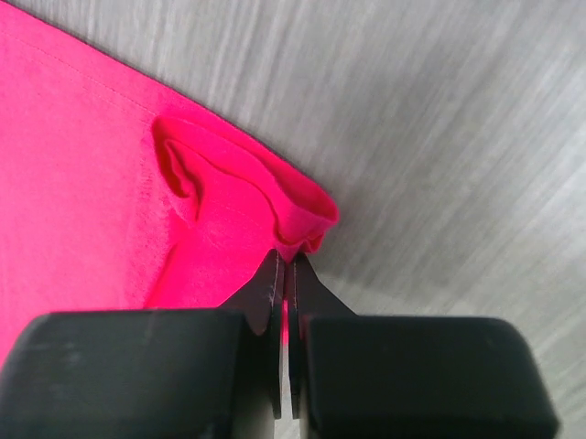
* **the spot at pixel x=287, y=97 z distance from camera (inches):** 5.2
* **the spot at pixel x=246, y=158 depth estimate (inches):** 5.6
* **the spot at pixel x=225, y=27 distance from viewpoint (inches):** 5.3
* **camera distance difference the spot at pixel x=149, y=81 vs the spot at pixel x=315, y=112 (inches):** 1.0
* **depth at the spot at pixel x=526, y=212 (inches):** 4.3
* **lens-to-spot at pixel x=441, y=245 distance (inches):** 4.9
